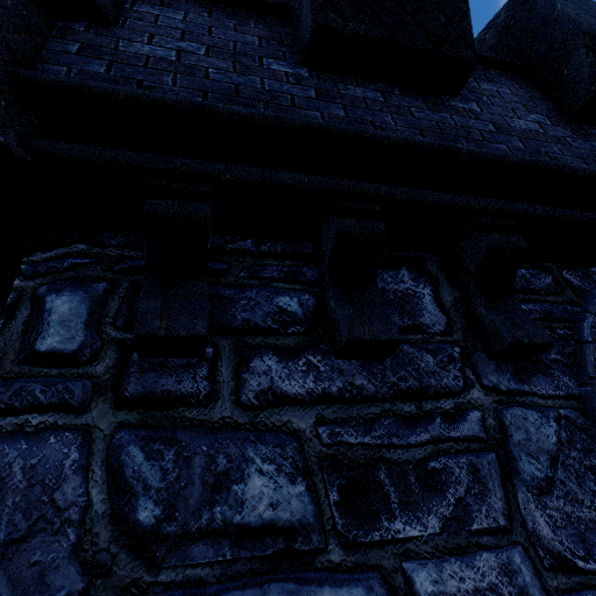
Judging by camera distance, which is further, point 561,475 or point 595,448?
point 595,448

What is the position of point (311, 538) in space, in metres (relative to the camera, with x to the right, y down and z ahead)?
(0.05, 0.98, 1.51)

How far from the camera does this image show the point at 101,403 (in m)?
1.57

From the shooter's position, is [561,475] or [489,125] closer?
[561,475]

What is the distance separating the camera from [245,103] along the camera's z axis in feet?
7.57

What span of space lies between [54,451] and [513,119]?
393 centimetres

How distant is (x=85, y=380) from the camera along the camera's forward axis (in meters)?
1.60

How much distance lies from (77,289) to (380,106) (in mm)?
2356

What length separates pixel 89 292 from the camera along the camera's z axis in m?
1.84

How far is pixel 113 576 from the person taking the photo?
1.27 m

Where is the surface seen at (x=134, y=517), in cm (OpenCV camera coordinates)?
(-63, 84, 138)

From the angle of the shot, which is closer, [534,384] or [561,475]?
[561,475]

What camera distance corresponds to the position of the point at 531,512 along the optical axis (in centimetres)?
184

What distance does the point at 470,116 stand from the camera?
120 inches

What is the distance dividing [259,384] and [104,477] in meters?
0.75

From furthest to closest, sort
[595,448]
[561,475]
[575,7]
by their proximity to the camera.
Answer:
[575,7] > [595,448] > [561,475]

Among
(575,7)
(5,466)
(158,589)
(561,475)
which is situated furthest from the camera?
(575,7)

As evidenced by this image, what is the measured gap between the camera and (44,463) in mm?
1391

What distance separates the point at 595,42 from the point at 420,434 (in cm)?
391

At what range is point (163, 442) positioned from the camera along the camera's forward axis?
155cm

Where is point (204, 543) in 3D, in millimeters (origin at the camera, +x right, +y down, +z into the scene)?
(-363, 940, 1398)

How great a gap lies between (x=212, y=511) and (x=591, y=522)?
1.86 meters

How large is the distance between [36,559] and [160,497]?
1.41 ft
